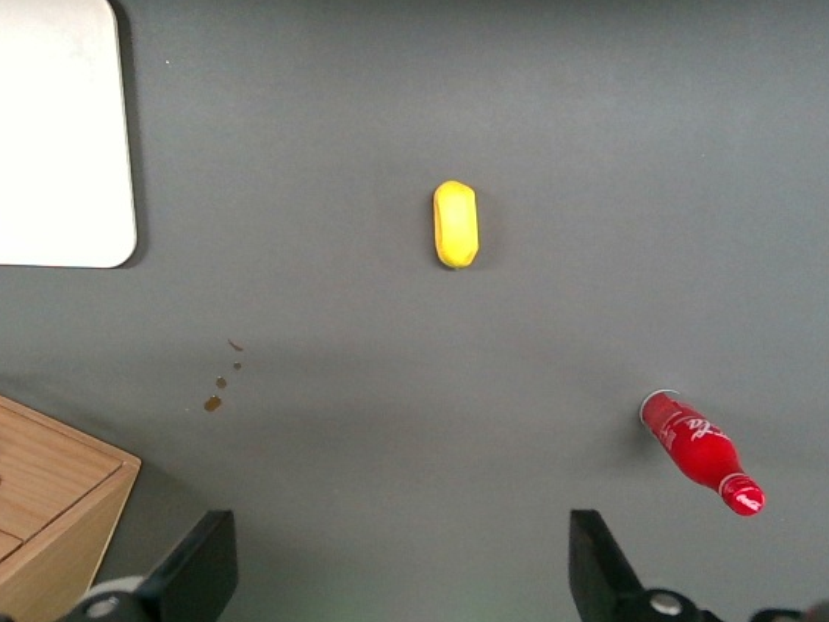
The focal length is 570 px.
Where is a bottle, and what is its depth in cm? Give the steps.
Pixel: (694, 443)
Edges: (684, 473), (724, 433)
Size in pixels = √((724 - 684)² + (473 - 433)²) = 57 px
True size ≈ 5.0 cm
Distance from the camera = focal length · true size / size in pixels = 570 · 5.0 / 57 = 50.0 cm
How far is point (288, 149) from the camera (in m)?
0.56
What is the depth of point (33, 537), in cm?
48.6
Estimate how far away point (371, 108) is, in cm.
55.2
